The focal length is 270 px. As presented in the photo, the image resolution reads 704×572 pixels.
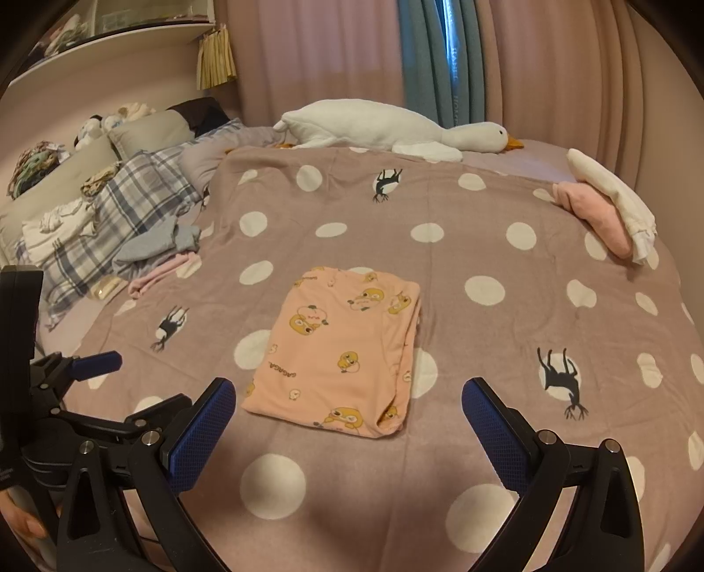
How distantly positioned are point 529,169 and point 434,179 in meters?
0.402

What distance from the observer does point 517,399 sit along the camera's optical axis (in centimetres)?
24.7

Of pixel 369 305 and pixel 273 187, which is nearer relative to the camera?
pixel 369 305

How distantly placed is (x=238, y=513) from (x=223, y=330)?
0.266 meters

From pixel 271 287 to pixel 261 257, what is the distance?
4.50 inches

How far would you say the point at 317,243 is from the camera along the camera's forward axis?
534 millimetres

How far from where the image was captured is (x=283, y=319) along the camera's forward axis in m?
0.340

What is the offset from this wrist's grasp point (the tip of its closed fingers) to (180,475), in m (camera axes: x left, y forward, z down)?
(0.051, -0.073, 0.014)

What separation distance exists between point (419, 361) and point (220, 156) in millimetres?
1011

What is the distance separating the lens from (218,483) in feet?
0.694

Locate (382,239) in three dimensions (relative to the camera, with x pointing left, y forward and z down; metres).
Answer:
(-0.060, 0.521, -0.126)

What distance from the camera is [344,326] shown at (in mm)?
331

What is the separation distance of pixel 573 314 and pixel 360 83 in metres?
1.331

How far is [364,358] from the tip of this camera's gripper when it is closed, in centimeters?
15.6

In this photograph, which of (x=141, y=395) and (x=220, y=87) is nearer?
(x=141, y=395)

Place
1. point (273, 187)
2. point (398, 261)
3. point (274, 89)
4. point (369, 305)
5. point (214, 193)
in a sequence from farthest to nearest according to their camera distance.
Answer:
point (274, 89) > point (214, 193) > point (273, 187) > point (398, 261) > point (369, 305)

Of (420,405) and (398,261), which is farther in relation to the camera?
(398,261)

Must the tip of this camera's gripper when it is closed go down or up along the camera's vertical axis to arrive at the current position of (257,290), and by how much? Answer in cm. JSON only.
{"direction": "up", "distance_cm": 5.9}

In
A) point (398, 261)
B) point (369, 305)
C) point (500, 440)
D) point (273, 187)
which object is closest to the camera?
point (500, 440)

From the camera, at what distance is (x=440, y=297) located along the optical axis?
38.5cm

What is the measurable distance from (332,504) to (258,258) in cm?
46.0

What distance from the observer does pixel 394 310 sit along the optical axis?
1.021 ft

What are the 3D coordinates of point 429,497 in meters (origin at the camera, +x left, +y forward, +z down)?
(-0.070, 0.193, 0.175)

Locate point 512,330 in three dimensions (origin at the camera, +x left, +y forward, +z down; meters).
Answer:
(-0.217, 0.320, 0.036)

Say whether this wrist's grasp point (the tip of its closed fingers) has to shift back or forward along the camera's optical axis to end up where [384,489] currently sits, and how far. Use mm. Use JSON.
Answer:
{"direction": "forward", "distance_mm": 76}

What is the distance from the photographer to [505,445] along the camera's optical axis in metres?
0.070

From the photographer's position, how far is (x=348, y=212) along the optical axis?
59.6 cm
